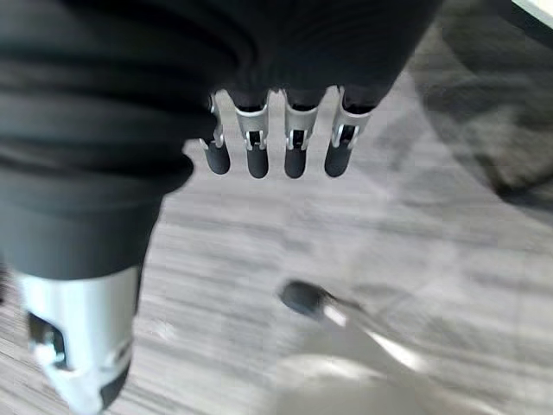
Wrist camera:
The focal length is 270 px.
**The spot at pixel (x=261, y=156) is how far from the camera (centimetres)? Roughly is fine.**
The camera is 17 centimetres from the spot at pixel (x=261, y=156).

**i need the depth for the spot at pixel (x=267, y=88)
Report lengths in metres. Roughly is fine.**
It's roughly 0.08 metres from the lens.

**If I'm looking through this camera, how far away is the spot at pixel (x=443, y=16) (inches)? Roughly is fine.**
Maybe 24 inches.

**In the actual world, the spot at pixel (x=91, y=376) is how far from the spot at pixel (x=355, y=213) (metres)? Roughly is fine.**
My estimate is 0.60 metres.

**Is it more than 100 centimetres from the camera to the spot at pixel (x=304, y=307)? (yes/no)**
No

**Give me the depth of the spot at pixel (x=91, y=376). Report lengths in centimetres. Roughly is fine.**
I'd say 7 centimetres.

